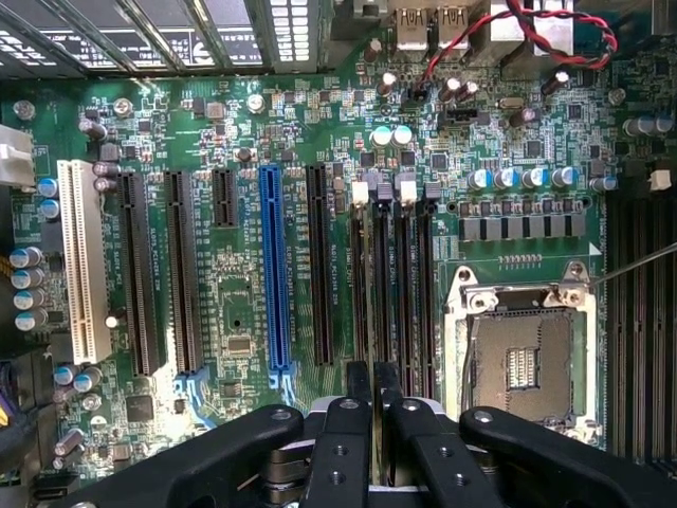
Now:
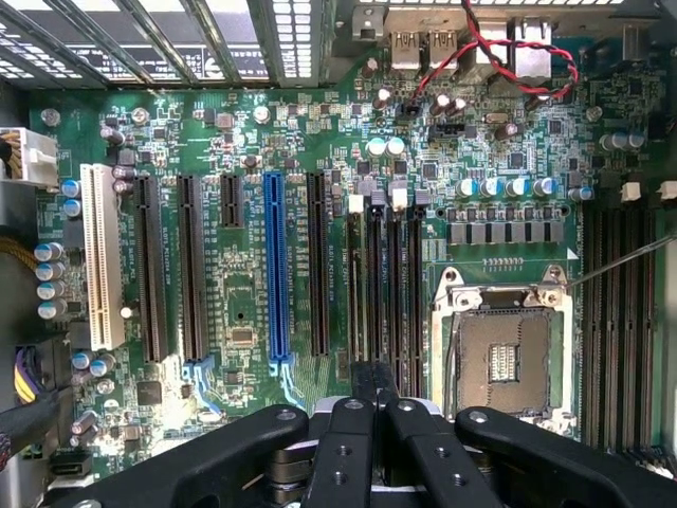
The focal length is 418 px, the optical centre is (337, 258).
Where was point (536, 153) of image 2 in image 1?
[555, 141]
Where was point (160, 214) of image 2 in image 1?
[147, 213]
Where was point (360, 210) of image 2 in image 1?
[366, 203]
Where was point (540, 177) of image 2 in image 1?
[559, 166]
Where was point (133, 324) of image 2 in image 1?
[121, 334]
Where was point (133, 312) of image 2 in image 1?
[120, 321]
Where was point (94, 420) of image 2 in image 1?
[80, 439]
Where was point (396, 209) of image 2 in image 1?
[404, 203]
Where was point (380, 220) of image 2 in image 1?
[387, 216]
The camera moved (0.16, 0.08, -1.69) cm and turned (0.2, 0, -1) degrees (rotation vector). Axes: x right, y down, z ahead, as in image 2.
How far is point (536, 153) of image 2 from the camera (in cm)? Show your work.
In image 1: (555, 141)
Lens distortion: small
Without the rotation = (555, 141) rotated by (-0.2, 0, 1) degrees = (557, 146)
Shift in x = 557 − 536 = 21 px
Pixels from centre = 557 − 337 = 220 px
Depth = (focal length × move right − pixels from centre × move ahead) ÷ shift = (418 × 0.16 − 220 × (-1.69)) ÷ 21 = (66.88 − (-371.8)) ÷ 21 = 438.68 ÷ 21 = 20.9 cm
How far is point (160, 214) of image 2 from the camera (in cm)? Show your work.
In image 1: (147, 213)
Lens distortion: small
Without the rotation = (147, 213) rotated by (-0.2, 0, 1) degrees = (148, 211)
Shift in x = 148 − 160 = -12 px
Pixels from centre = 148 − 337 = -189 px
Depth = (focal length × move right − pixels from centre × move ahead) ÷ shift = (418 × 0.16 − (-189) × (-1.69)) ÷ (-12) = (66.88 − 319.41) ÷ (-12) = -252.53 ÷ (-12) = 21.0 cm
